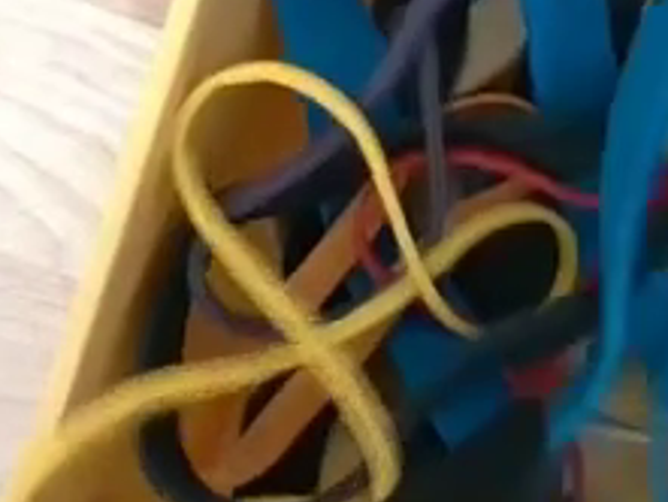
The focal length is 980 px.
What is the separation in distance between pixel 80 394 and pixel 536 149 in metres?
0.068

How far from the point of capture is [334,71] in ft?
0.447

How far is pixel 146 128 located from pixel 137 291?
0.081 ft

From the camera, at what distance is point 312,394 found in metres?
0.148

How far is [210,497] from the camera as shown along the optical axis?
14.7cm

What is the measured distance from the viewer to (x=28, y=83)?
17.8 centimetres

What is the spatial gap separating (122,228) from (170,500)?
42mm

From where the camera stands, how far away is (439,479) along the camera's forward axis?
0.082m

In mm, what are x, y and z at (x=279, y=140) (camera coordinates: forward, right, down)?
(151, -7, -16)

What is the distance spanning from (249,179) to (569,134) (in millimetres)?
45

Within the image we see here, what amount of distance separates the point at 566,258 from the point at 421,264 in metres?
0.022

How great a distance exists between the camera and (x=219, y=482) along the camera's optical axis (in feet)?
0.502

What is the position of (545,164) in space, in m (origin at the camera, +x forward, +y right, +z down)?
(0.133, 0.029, -0.012)

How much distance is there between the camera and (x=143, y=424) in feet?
0.464

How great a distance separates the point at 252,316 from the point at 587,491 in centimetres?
7.1

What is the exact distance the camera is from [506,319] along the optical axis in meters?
0.141

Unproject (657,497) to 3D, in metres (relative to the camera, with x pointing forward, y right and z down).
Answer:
(0.166, 0.057, 0.044)

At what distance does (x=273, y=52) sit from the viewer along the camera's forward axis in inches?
5.78
